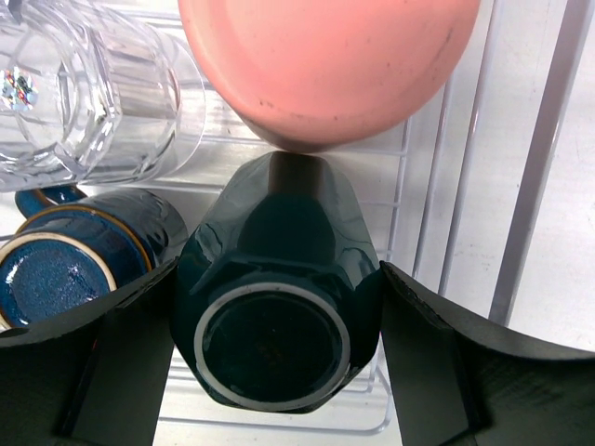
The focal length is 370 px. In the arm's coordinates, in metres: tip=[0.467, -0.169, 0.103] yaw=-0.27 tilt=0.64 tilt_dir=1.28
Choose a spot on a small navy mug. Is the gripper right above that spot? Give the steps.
Small navy mug: at (81, 246)
Where the gripper would land: (281, 268)
Gap right in the picture ≈ -0.077 m
Gap up in the picture ≈ 0.010 m
Picture right, in the arm's axes = (cos(yaw), sin(yaw)) = (cos(-0.27), sin(-0.27)) = (0.964, -0.267)
Picture up, in the arm's axes = (-sin(yaw), cos(yaw)) = (0.267, 0.964)
Move = gap right × picture right + gap up × picture up = -0.077 × (0.964, -0.267) + 0.010 × (0.267, 0.964) = (-0.072, 0.030) m
Target = tip + move = (0.467, -0.169) + (-0.072, 0.030) = (0.395, -0.139) m
Distance to move = √((-0.072)² + 0.030²) = 0.078 m
Lined up (within 0.02 m)? 0.078 ≥ 0.02, so no
